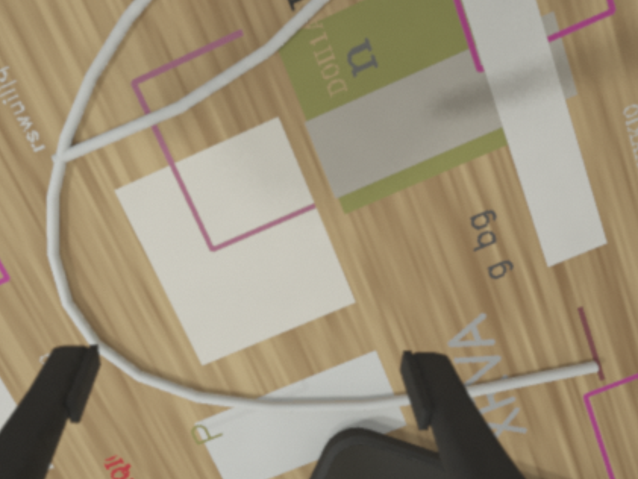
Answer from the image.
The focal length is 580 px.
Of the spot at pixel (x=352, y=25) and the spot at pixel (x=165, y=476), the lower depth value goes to the spot at pixel (x=352, y=25).
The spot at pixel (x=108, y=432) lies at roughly 7.0 in from the camera.
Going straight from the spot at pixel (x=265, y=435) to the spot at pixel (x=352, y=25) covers 5.0 in.
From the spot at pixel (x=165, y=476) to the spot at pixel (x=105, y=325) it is 2.2 in.
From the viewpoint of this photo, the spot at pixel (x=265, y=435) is 7.3 in away.
